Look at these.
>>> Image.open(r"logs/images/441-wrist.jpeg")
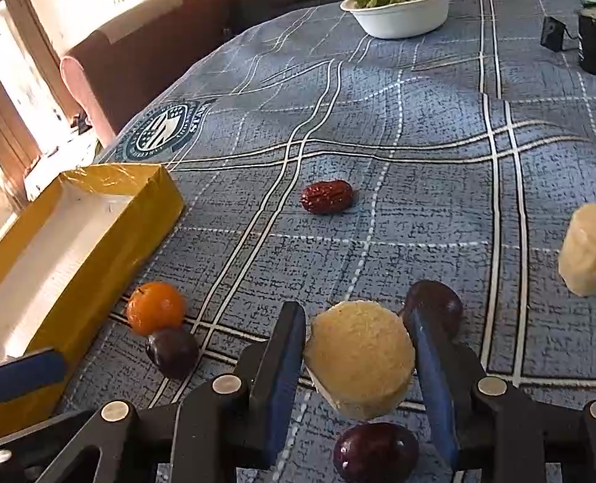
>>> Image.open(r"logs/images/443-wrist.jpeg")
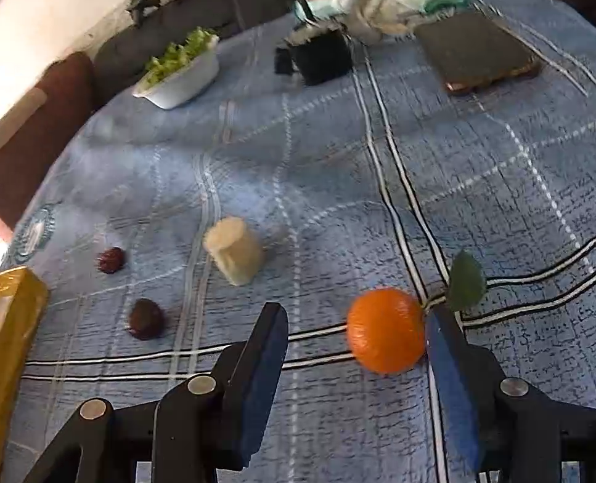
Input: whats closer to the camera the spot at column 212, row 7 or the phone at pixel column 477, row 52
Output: phone at pixel column 477, row 52
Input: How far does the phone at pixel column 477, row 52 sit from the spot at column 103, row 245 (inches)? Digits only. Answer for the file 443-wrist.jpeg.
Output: 15.8
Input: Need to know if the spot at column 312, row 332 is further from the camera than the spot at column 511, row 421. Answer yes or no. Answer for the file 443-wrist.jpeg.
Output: Yes.
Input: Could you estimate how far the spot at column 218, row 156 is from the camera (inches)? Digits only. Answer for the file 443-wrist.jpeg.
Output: 12.3
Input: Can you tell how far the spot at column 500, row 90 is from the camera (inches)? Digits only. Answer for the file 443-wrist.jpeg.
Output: 9.2
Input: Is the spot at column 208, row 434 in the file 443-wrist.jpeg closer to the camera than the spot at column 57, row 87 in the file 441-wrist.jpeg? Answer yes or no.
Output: Yes.
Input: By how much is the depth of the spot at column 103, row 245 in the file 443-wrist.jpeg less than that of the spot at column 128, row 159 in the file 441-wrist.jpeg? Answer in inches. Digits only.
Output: 2.8
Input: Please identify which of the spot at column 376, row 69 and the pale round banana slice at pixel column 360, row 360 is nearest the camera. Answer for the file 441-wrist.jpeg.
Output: pale round banana slice at pixel column 360, row 360
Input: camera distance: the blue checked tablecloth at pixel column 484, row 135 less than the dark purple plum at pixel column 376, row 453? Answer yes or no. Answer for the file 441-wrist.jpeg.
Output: No.
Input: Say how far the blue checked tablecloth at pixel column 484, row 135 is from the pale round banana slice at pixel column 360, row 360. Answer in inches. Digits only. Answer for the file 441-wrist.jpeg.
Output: 7.0
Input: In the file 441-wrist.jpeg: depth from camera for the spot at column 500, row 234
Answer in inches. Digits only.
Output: 6.8
